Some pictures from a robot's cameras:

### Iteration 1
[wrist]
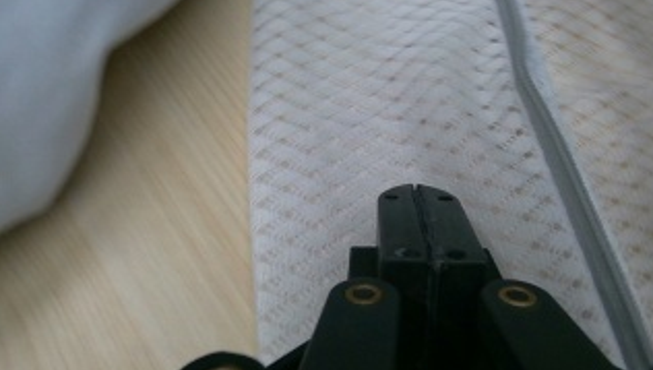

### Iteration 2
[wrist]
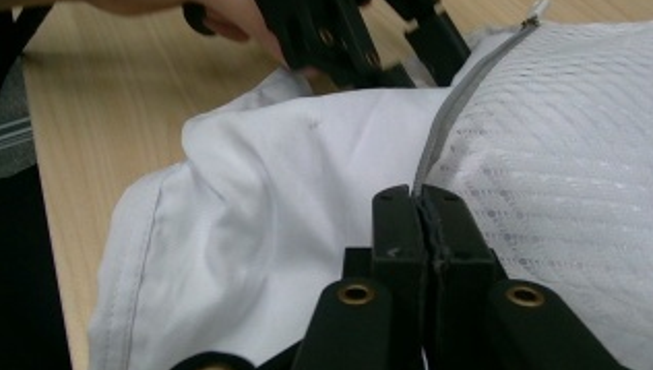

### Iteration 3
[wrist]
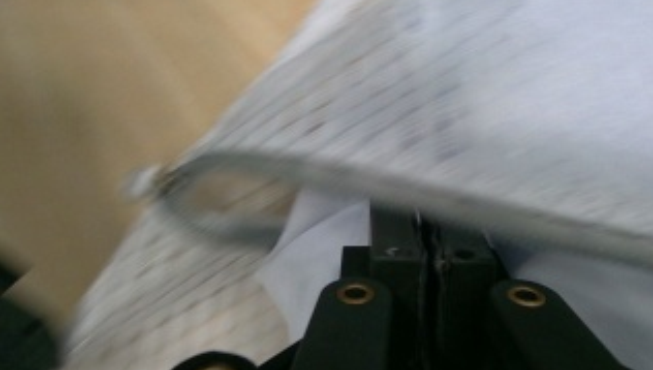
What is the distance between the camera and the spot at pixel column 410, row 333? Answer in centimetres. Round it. It's 8 cm away.
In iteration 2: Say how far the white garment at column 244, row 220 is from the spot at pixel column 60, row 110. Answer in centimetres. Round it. I'd say 17 cm.
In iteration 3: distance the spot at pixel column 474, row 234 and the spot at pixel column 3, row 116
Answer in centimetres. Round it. It comes to 16 cm.
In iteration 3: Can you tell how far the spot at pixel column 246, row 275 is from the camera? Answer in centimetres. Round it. Depth: 13 cm.
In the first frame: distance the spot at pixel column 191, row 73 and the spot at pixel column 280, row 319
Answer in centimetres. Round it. My estimate is 8 cm.
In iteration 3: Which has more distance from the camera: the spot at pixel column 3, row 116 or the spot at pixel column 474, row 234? The spot at pixel column 3, row 116, by depth.
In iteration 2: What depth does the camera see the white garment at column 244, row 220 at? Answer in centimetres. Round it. Its depth is about 17 cm.
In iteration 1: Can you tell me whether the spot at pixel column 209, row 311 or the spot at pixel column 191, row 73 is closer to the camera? The closer one is the spot at pixel column 209, row 311.
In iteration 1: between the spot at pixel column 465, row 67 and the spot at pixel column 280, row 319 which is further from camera The spot at pixel column 465, row 67 is deeper.
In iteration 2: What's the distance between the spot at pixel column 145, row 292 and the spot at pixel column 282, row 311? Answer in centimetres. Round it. Estimated: 5 cm.
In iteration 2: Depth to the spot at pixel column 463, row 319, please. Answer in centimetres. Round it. 7 cm, roughly.
